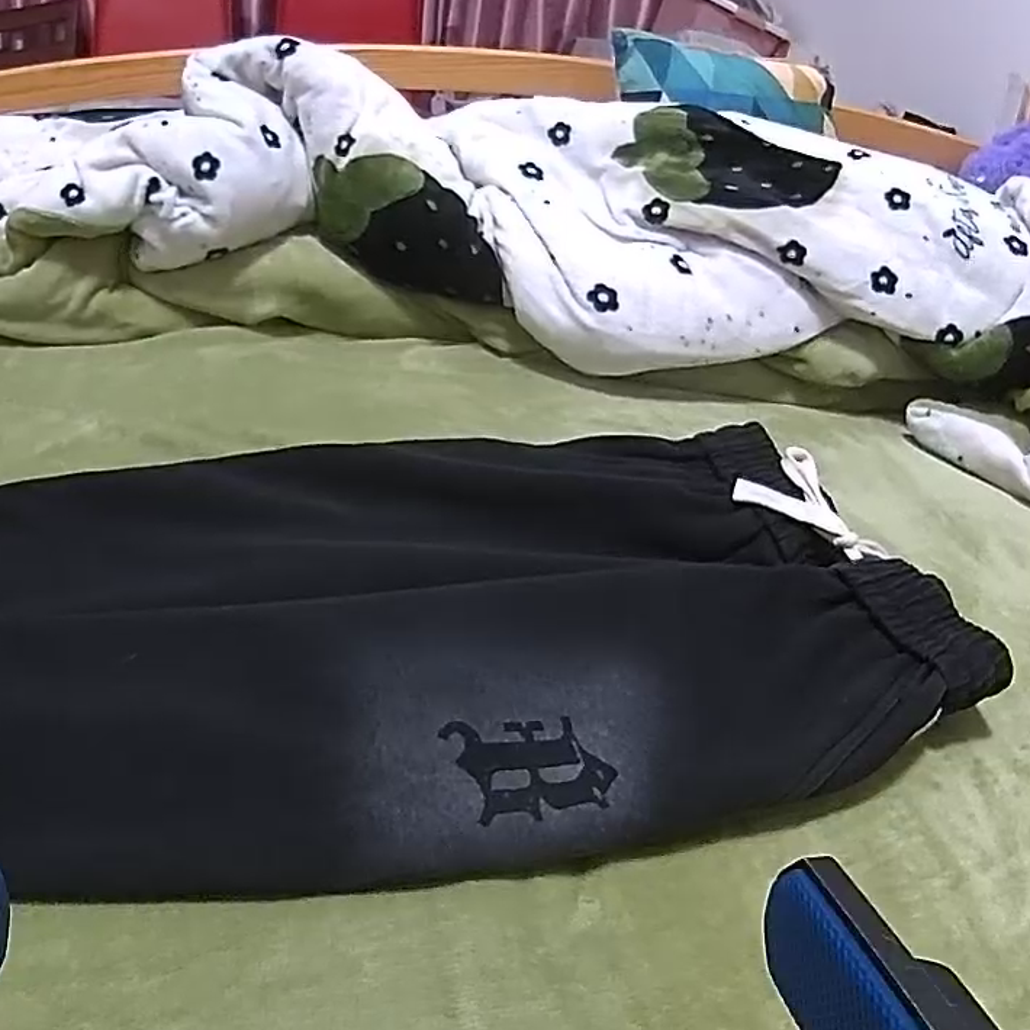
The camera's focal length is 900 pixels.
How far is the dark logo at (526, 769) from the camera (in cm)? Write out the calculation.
Physical span ≈ 6.4 cm
Opposite edges: (465, 773), (613, 765)
Apparent span = √((613 − 465)² + (773 − 765)²) = 148 px
Distance from the camera = focal length × physical span / apparent span = 900 × 6.4 / 148 = 38.9 cm
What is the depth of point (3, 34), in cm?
181.3
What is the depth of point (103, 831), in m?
0.337
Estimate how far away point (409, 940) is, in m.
0.316
